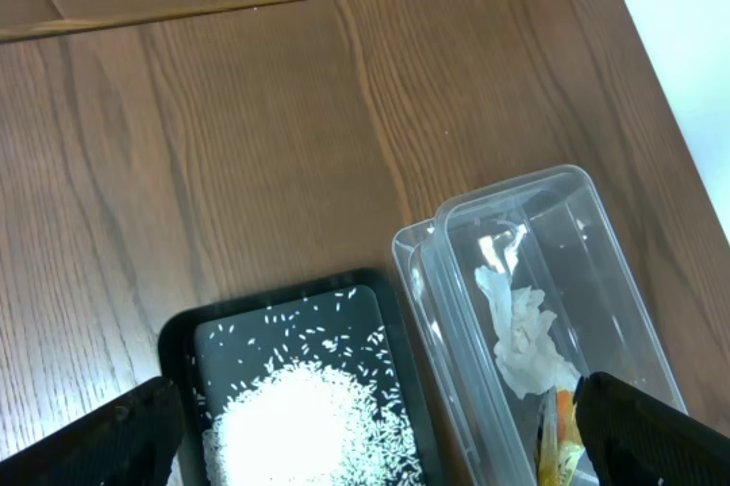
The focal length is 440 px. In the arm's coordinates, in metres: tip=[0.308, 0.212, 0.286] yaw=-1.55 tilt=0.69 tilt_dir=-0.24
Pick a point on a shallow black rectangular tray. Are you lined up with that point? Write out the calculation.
Shallow black rectangular tray: at (176, 348)
Where the gripper would land if lowered vertically: (302, 352)
Offset right in the image ≈ -0.103 m
Offset up in the image ≈ 0.002 m
Image right, in the arm's axes = (cos(yaw), sin(yaw)) = (cos(-1.55), sin(-1.55)) = (0.021, -1.000)
Image up, in the arm's axes = (-sin(yaw), cos(yaw)) = (1.000, 0.021)
Move = offset right · image right + offset up · image up = -0.103 · (0.021, -1.000) + 0.002 · (1.000, 0.021) = (0.000, 0.103) m
Target = tip + move = (0.308, 0.212) + (0.000, 0.103) = (0.308, 0.315) m
Length of the move = √(0.000² + 0.103²) = 0.103 m
Lined up (within 0.02 m)? 0.103 ≥ 0.02, so no
